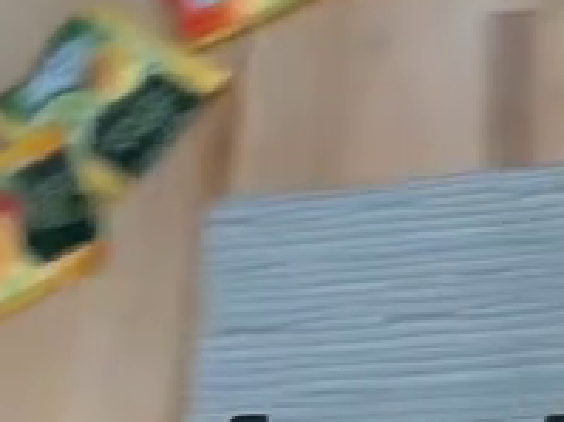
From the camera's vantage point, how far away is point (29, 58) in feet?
1.271

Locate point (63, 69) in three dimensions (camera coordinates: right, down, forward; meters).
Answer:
(-0.084, -0.054, 0.370)

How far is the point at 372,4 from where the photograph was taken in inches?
14.18

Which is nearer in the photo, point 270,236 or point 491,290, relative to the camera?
point 491,290

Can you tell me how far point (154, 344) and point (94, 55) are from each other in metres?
0.129

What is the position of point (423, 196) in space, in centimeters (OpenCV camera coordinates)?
(4.8, -0.4, 30.8)

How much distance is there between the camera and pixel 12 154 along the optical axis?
0.355 metres

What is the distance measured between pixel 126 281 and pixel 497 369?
0.423 ft

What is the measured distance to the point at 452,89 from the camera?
330 mm

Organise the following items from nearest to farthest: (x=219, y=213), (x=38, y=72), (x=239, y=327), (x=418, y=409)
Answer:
(x=418, y=409) → (x=239, y=327) → (x=219, y=213) → (x=38, y=72)

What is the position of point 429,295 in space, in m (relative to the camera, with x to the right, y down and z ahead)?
(0.047, 0.027, 0.288)

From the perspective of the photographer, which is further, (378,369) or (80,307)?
(80,307)

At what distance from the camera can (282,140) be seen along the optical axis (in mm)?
335

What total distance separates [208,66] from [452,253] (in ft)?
0.406

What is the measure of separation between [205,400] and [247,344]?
0.023 meters

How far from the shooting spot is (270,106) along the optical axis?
0.345 metres

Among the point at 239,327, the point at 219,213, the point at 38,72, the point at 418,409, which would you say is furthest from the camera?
the point at 38,72

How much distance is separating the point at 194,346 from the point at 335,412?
0.173 feet

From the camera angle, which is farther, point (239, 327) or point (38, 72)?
point (38, 72)

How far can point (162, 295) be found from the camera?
31.1cm

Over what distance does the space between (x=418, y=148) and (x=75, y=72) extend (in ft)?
0.458

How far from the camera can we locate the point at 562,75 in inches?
12.68

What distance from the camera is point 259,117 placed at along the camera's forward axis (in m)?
0.343
